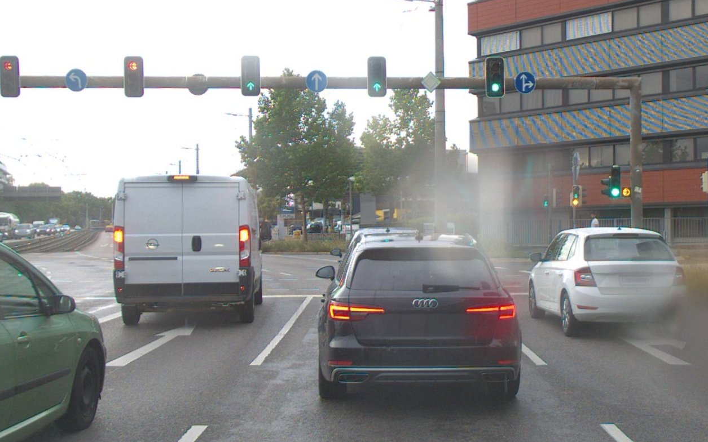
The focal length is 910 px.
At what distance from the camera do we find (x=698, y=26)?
168ft

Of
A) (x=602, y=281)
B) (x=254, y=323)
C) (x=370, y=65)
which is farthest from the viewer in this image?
(x=370, y=65)

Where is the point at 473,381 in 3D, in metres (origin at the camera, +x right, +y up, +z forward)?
(0.96, -1.23, 7.25)

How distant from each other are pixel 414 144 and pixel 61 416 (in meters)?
41.8

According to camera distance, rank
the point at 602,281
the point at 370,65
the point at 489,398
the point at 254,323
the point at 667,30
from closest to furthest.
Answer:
the point at 489,398 < the point at 602,281 < the point at 254,323 < the point at 370,65 < the point at 667,30

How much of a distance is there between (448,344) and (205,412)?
6.75 feet

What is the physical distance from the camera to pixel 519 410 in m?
7.20

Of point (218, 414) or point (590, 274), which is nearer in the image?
point (218, 414)

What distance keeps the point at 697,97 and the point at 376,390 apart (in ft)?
160

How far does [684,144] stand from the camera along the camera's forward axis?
52.5m

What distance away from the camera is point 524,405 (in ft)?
24.9

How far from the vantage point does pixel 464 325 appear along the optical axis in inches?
281

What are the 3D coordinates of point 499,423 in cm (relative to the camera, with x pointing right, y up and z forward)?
(115, -152, 714)

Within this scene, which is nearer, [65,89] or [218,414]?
[218,414]

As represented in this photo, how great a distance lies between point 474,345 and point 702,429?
6.00 feet

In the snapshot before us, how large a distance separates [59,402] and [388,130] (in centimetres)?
4321

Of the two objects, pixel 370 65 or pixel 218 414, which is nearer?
pixel 218 414

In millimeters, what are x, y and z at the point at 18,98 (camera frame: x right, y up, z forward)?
(-8983, 3117, 25149)

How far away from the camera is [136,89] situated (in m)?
25.0

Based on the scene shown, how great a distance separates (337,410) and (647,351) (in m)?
5.99

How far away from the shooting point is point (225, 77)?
2532cm

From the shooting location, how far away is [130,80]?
82.2 feet

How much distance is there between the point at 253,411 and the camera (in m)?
7.54
